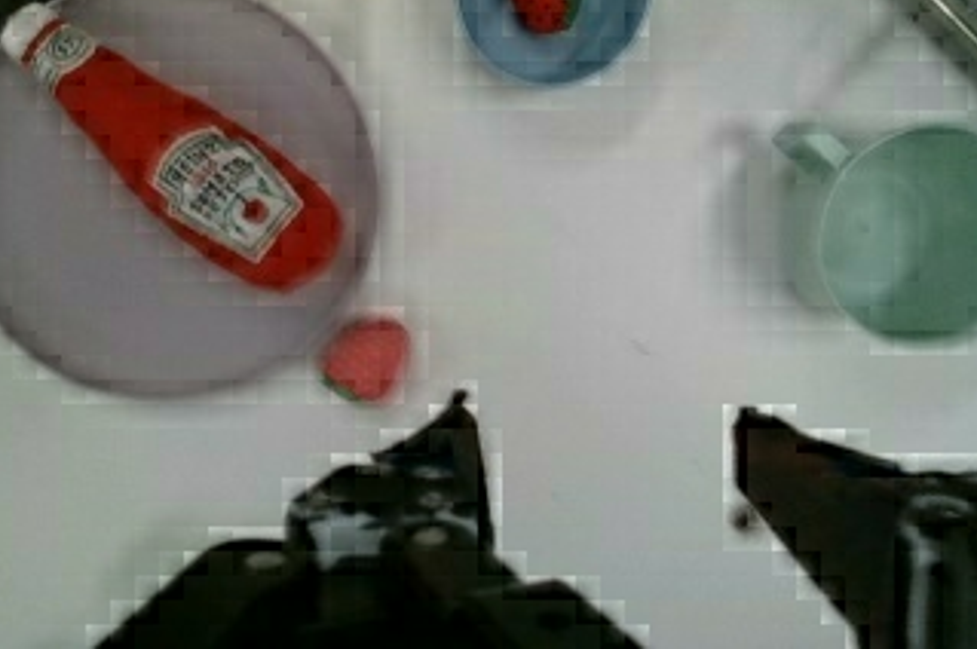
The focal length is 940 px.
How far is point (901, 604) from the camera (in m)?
0.125
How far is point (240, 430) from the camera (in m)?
0.579
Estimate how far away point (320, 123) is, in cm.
57.5
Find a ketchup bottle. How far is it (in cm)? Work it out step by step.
Pixel: (246, 209)
Edge pixels: (7, 28), (323, 265)
Apparent span = √((323 − 7)² + (265 − 28)²) = 395 px
Real span ≈ 23.0 cm
Distance = focal length × real span ÷ apparent span = 940 × 23.0 ÷ 395 = 54.7 cm
